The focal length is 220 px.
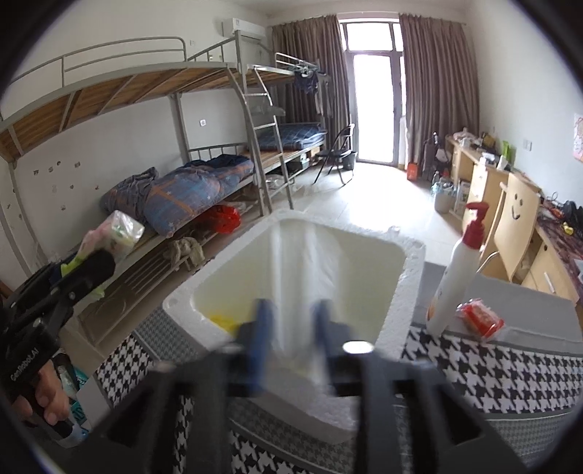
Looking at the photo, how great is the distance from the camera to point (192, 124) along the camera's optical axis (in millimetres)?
2163

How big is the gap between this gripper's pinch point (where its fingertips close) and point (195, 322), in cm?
7.2

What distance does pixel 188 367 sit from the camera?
6.7cm

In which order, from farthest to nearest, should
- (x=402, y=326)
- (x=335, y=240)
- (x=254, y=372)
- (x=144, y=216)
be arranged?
1. (x=144, y=216)
2. (x=335, y=240)
3. (x=402, y=326)
4. (x=254, y=372)

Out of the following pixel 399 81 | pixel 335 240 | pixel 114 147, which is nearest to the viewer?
pixel 335 240

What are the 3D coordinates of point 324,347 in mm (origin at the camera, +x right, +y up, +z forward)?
(12, -37, 77)

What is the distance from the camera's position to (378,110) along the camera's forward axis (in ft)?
9.511

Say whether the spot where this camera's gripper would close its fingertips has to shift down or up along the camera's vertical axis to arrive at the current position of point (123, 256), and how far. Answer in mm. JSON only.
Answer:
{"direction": "up", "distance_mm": 31}

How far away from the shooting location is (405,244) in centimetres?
18.9

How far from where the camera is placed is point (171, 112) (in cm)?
185.8

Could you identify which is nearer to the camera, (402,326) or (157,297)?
(402,326)

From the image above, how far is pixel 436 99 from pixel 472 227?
3.539m

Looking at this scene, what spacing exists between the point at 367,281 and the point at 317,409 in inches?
6.01

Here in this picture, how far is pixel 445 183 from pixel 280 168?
2010 millimetres

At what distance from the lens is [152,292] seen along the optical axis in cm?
138.4

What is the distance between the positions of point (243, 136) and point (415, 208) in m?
2.556

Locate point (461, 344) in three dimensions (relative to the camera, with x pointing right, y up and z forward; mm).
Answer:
(254, -143, 239)

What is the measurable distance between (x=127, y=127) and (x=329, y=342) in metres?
2.455

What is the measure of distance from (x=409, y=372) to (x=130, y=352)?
407mm

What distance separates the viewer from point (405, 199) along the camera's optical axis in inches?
91.33

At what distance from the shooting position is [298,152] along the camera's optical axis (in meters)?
2.656

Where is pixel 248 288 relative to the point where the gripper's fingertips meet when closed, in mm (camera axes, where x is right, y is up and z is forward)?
(-46, -5, 96)

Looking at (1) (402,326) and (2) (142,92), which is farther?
(2) (142,92)

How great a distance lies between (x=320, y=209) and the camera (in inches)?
88.24

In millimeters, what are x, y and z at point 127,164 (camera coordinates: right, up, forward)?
(-1612, 827, 1638)

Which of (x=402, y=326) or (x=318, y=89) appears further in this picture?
(x=318, y=89)

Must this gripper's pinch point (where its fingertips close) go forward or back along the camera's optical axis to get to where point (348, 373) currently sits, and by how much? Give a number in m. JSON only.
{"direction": "back", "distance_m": 0.061}
